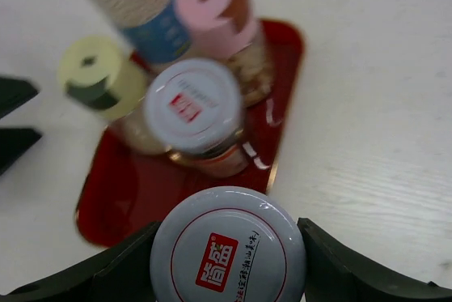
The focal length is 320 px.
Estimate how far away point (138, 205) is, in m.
0.299
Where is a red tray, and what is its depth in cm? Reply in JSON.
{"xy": [131, 190], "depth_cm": 30.3}
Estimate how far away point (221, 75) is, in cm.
20.0
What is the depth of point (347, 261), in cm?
9.1
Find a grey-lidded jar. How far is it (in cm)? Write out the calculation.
Pixel: (228, 257)
Edges: (150, 266), (306, 266)
Size in the image = 306 − 150 = 156 px
True size ≈ 5.8 cm
Distance from the camera = focal length × true size ÷ size in the image = 320 × 5.8 ÷ 156 = 11.9 cm
